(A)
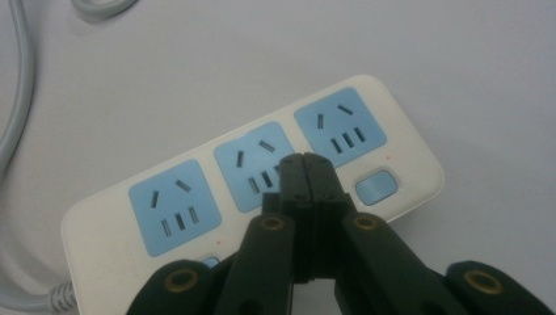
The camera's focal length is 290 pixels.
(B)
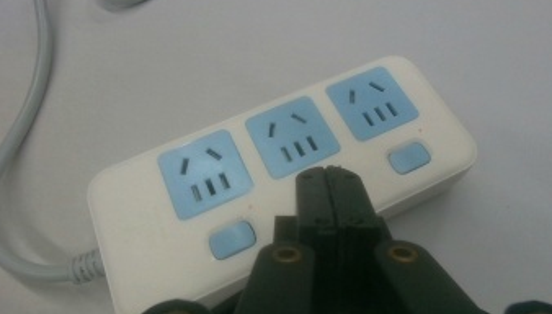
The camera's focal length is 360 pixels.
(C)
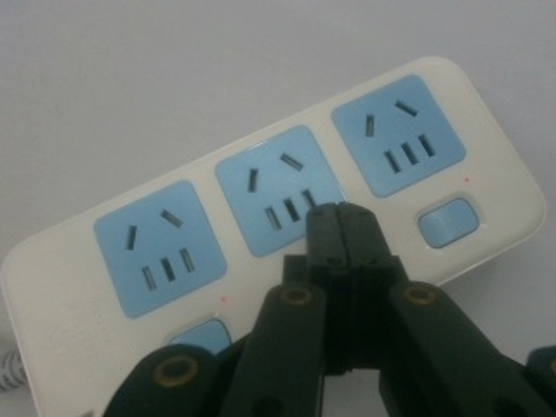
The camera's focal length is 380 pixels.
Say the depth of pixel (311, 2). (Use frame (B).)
9.5 in

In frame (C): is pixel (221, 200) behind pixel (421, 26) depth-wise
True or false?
False

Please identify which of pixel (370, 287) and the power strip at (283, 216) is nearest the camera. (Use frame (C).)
Pixel (370, 287)

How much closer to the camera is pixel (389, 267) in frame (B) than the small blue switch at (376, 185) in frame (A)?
2.4 in

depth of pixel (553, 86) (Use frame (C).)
5.9 in

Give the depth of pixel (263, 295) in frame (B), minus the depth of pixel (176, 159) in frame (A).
-2.9 in

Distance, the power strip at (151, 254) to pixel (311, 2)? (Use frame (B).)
7.4 in

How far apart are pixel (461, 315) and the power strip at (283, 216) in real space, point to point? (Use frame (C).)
2.5 in

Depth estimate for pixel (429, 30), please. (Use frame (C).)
6.3 in

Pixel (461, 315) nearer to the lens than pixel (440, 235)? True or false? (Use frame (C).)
True

